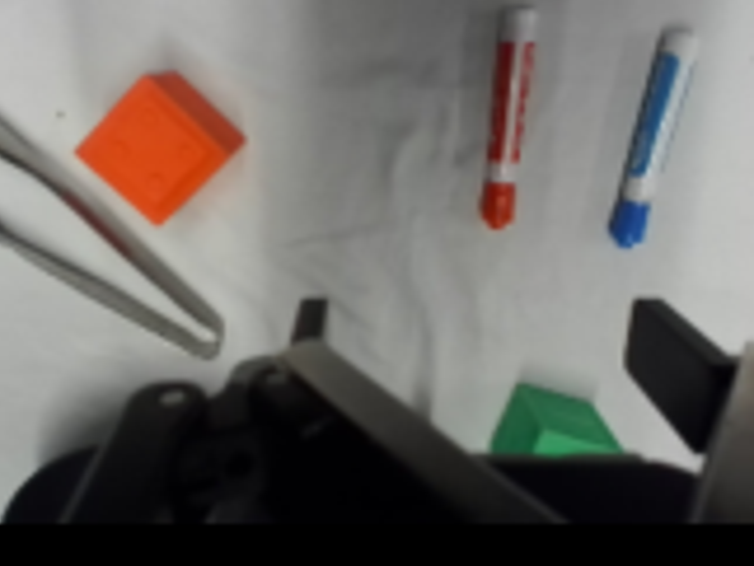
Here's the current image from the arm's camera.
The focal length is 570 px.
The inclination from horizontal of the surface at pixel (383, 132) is 0°.
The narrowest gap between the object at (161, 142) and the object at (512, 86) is 5.7 inches.
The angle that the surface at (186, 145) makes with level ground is 2°.
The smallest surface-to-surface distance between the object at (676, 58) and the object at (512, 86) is 2.5 inches.
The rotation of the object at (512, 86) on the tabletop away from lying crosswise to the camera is 88°.
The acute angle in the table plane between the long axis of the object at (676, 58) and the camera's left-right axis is 81°.
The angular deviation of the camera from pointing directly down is 23°.
